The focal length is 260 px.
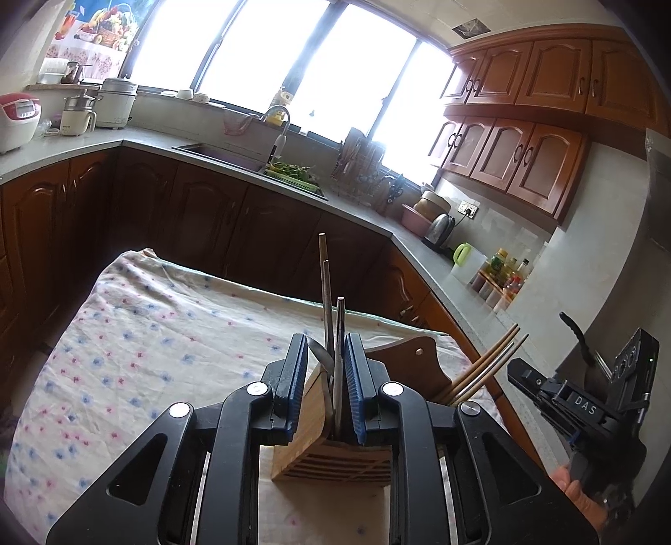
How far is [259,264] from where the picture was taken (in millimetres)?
1252

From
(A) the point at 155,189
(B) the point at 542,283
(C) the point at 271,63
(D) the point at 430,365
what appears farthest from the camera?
(C) the point at 271,63

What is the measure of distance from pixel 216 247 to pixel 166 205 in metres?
0.33

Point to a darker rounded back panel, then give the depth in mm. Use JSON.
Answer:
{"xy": [415, 360], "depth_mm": 201}

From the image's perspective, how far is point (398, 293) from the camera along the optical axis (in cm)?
104.9

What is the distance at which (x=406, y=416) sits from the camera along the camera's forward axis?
0.07 meters

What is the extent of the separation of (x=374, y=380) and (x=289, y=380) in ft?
0.10

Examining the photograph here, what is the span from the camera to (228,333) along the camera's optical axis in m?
0.35

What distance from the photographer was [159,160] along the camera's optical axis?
0.91 m

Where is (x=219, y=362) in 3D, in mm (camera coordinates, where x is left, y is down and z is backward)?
(130, 111, -298)

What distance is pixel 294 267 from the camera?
4.207ft

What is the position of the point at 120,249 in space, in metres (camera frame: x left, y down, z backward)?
(1.086, -0.139, -1.080)

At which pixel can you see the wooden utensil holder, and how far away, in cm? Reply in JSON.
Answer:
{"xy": [331, 461], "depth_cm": 16.7}

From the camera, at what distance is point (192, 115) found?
1.27m

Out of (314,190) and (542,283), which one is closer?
(542,283)

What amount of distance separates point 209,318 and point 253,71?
70.94 inches

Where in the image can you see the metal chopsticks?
[337, 356]

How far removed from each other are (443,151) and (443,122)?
286 millimetres

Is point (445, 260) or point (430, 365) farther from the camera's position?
point (445, 260)

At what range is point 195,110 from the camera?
1.26m
